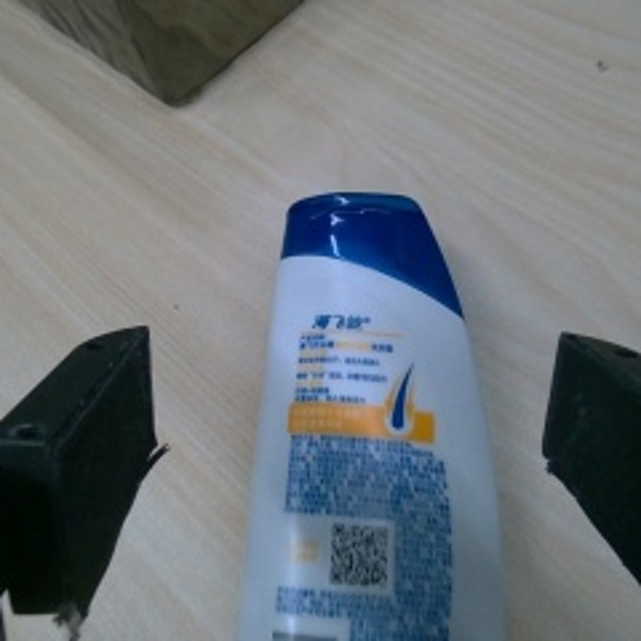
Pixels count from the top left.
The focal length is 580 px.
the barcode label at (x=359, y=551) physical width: 0.012 m
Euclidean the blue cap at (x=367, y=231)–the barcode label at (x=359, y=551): 0.082 m
